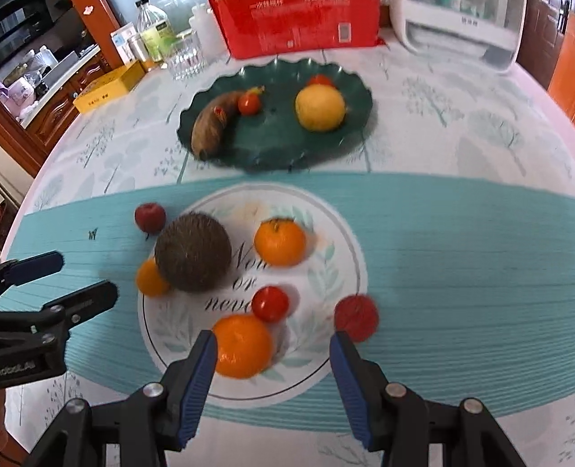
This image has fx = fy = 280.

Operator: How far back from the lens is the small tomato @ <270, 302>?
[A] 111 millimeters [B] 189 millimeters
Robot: [B] 189 millimeters
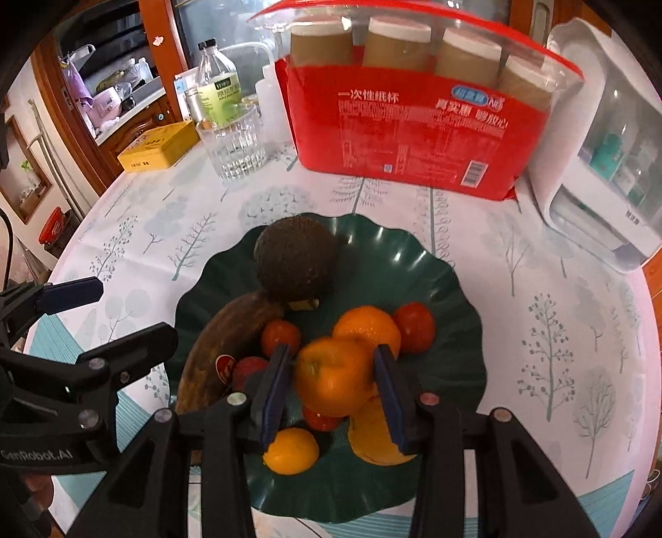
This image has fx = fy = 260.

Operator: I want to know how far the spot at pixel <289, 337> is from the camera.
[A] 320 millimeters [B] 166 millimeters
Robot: [B] 166 millimeters
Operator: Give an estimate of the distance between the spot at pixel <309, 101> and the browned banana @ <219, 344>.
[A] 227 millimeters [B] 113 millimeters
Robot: [A] 227 millimeters
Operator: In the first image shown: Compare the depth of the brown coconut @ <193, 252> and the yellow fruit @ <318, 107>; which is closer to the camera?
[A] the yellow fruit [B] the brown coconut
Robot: [B] the brown coconut
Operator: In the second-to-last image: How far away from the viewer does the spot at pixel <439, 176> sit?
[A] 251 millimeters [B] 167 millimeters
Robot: [A] 251 millimeters
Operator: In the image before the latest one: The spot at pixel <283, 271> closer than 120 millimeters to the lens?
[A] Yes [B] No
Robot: [B] No
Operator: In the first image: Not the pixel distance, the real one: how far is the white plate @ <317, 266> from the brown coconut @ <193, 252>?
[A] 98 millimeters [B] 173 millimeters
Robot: [A] 98 millimeters
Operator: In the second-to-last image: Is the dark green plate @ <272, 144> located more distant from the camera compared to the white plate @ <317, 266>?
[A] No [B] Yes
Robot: [B] Yes
